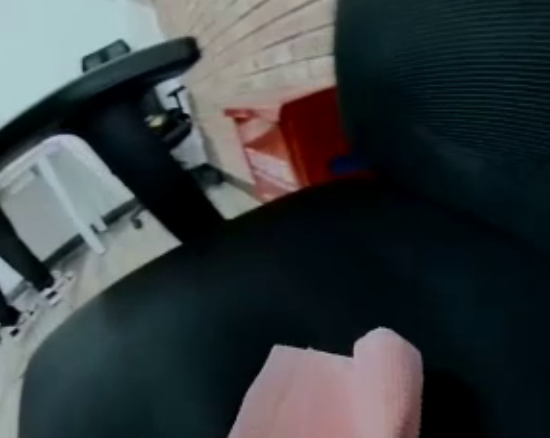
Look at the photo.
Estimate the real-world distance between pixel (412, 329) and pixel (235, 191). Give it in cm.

185.5 cm

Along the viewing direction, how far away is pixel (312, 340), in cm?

15.2 cm

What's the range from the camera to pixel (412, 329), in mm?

137 mm

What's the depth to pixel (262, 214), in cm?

29.7 cm

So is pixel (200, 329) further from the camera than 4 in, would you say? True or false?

True

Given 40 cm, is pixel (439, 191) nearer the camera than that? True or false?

True

